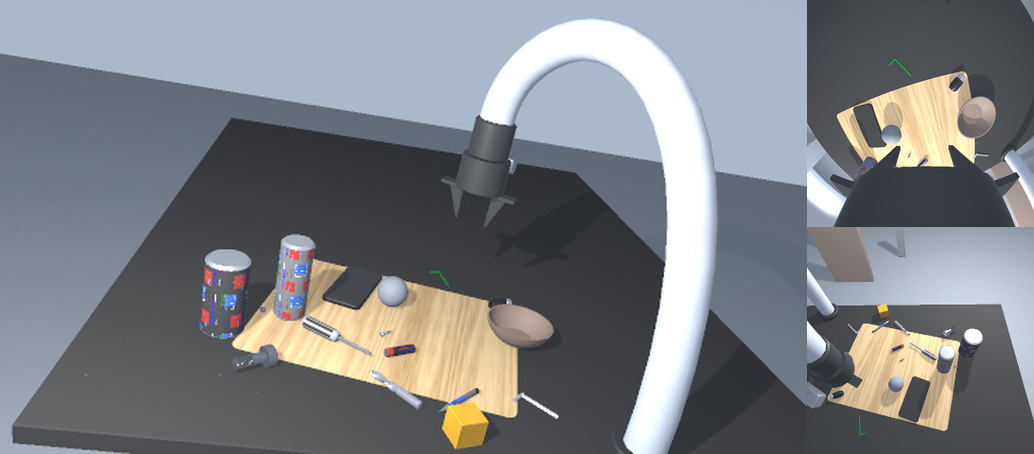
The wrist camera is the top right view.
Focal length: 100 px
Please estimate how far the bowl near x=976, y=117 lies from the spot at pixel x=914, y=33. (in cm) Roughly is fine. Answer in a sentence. The direct distance between the bowl near x=976, y=117 and the spot at pixel x=914, y=33 works out to 27 centimetres.
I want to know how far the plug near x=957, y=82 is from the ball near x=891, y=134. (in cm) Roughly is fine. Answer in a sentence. The distance from the plug near x=957, y=82 to the ball near x=891, y=134 is 20 centimetres.
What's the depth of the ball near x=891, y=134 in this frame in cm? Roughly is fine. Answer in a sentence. From the viewpoint of this photo, the ball near x=891, y=134 is 24 centimetres away.
